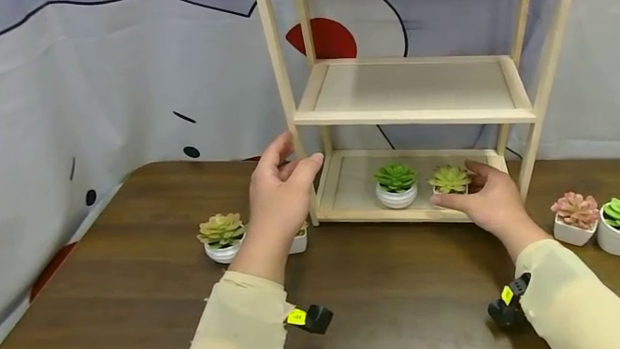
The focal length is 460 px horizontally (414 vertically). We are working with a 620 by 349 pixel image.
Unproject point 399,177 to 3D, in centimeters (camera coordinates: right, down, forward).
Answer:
(12.8, 0.6, 65.1)

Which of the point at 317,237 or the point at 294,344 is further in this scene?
the point at 317,237

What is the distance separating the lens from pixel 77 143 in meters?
0.751

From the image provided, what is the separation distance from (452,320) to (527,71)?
1.266 feet

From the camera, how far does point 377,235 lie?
67.6 cm

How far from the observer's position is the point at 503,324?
509 mm

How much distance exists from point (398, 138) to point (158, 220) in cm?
41.0

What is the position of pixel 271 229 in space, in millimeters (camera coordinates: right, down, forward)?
(-37, 61, 477)

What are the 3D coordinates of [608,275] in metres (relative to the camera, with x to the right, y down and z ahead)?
(0.392, 0.150, 0.558)

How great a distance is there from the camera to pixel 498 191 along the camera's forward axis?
1.825ft

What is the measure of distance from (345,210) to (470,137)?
265 mm

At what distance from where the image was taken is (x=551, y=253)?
464mm

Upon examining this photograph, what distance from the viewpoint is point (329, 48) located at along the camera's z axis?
675 millimetres

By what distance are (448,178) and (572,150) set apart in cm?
27.7

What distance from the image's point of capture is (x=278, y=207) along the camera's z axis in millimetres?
482

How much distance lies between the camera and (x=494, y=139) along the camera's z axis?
2.439 feet

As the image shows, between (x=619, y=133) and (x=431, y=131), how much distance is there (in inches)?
12.47

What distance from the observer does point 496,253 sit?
2.010 feet

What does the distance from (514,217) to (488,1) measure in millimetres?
332
